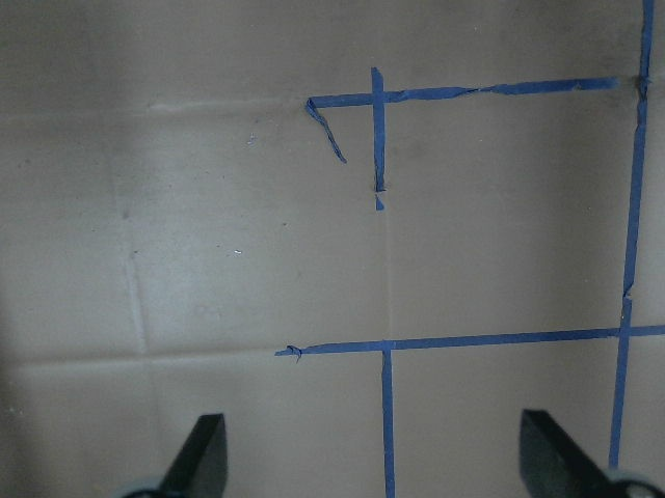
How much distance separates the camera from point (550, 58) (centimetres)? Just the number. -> 42.8
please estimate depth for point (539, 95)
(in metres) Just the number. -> 0.435
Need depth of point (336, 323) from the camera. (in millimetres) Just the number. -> 486
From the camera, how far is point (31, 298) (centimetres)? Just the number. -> 48.1
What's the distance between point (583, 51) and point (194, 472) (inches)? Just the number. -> 18.2
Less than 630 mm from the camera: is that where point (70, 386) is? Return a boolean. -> true
